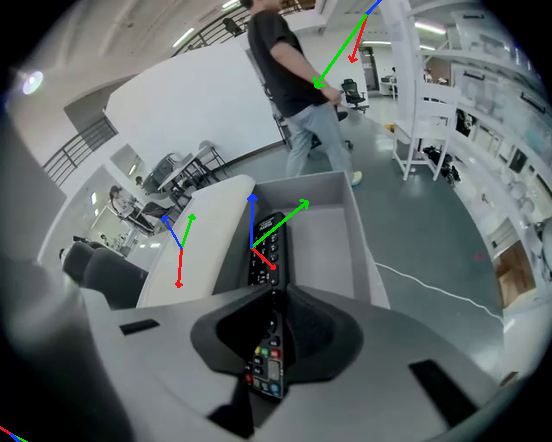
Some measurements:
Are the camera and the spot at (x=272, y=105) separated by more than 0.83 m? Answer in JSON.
{"result": true}
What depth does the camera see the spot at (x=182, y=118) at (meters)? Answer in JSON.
{"result_m": 1.84}
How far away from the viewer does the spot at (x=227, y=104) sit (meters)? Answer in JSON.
{"result_m": 1.76}
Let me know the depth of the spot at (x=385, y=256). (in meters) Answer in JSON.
{"result_m": 0.74}
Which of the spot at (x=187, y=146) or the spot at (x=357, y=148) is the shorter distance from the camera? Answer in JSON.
{"result": "spot at (x=357, y=148)"}
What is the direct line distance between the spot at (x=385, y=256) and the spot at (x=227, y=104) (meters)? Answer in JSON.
{"result_m": 3.03}
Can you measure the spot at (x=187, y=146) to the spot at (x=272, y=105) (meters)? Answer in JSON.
{"result_m": 2.08}
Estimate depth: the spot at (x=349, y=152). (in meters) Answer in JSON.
{"result_m": 1.45}
